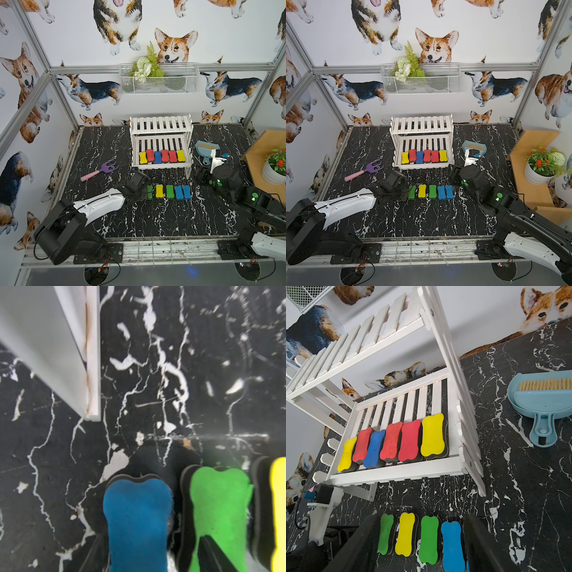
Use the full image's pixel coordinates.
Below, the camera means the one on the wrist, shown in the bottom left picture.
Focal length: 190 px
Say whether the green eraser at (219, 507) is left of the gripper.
no

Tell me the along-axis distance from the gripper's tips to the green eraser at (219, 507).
1.9 centimeters

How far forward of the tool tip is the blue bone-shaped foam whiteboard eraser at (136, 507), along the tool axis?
1.3 centimeters

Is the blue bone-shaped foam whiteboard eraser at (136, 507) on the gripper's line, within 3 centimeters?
yes

